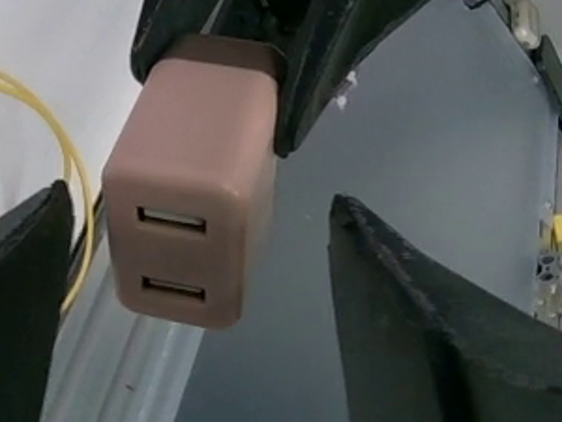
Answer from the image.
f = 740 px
### Is the point at 73,323 located more distant from the camera compared to the point at 553,171? Answer yes or no.
No.

### Is the point at 443,327 located more distant from the camera compared to the point at 328,347? Answer yes or no.
No.

### Is the point at 55,92 located more distant from the camera compared to the point at 510,194? Answer yes or no.
No.

### What distance separates the point at 274,310 from the camera? Use a full sentence.
The image puts the point at 274,310 at a depth of 50.6 cm.

### how far between the point at 443,327 and the point at 328,347
Use a full sentence.
The 3D distance between the point at 443,327 and the point at 328,347 comes to 46.5 cm.

